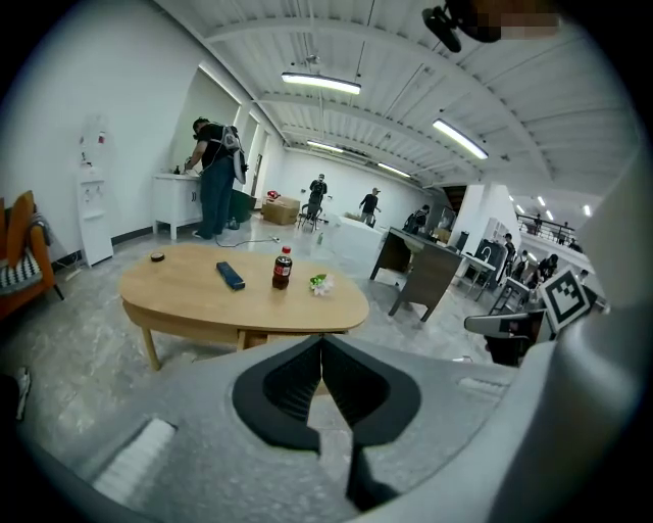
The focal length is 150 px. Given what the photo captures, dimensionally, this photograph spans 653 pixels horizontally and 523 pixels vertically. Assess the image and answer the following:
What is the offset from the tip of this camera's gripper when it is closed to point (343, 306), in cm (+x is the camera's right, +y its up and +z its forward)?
(6.8, -12.2, 45.3)

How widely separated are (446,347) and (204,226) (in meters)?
2.965

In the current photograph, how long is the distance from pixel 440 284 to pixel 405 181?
488.0 cm

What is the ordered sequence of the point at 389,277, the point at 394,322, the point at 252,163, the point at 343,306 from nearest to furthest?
the point at 343,306 → the point at 394,322 → the point at 389,277 → the point at 252,163

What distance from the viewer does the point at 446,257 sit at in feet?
3.680

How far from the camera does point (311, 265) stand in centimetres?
83.0

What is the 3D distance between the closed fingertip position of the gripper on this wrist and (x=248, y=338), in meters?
0.410

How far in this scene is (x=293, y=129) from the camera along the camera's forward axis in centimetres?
386.3

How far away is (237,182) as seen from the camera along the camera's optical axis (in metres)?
3.370

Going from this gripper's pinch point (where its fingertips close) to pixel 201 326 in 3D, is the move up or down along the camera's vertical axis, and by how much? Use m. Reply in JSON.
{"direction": "down", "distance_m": 0.129}

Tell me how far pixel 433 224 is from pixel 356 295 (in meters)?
5.814

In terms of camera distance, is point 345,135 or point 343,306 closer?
point 343,306

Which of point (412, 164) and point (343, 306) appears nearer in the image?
point (343, 306)

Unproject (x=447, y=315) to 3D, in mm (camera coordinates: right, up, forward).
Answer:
(1640, -724, 1652)

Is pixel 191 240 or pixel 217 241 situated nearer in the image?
pixel 191 240

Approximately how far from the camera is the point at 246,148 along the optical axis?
3.199 m

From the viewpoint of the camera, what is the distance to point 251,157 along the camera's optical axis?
11.614ft

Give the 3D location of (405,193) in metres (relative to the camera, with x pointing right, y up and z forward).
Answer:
(2.882, 2.338, 4.777)

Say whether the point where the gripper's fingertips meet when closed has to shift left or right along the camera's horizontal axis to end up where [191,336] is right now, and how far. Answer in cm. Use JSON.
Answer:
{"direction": "left", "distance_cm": 41.4}

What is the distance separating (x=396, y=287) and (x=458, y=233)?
326.1 centimetres

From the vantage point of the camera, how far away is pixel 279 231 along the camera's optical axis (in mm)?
3052

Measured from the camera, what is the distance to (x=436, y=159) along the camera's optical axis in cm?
321.3

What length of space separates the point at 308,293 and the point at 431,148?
403.0cm

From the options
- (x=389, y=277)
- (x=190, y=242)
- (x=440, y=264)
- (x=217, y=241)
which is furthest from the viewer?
(x=389, y=277)

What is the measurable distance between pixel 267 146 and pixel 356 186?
3116 millimetres

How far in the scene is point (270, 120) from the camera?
317.8 cm

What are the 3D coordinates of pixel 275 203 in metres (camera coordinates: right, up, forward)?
(-1.171, 1.410, 3.629)
